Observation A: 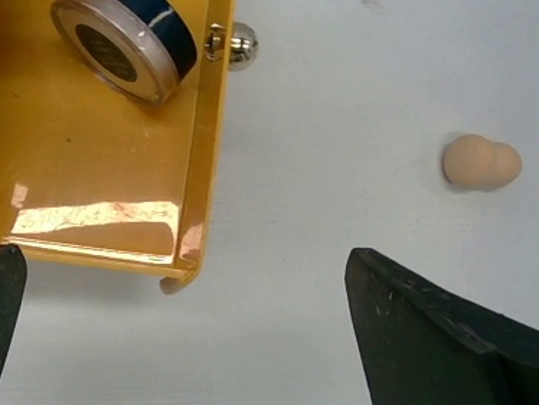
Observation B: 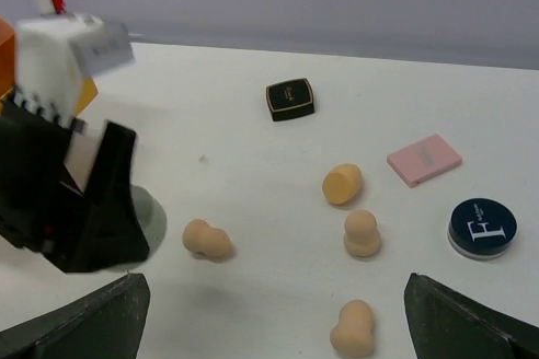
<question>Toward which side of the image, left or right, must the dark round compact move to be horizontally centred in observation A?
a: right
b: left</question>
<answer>a: right</answer>
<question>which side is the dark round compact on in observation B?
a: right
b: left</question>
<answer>a: right</answer>
